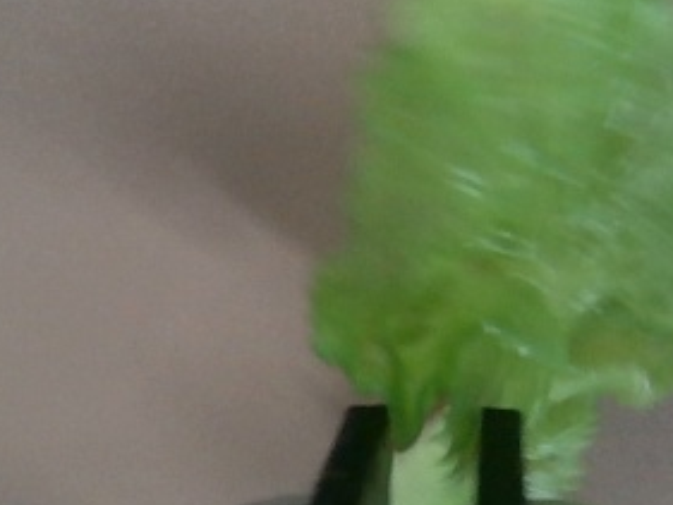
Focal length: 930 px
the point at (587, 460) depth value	242 millimeters
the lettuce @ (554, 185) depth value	170 millimeters
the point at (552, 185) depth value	170 millimeters
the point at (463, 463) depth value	165 millimeters
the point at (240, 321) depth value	234 millimeters
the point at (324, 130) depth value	212 millimeters
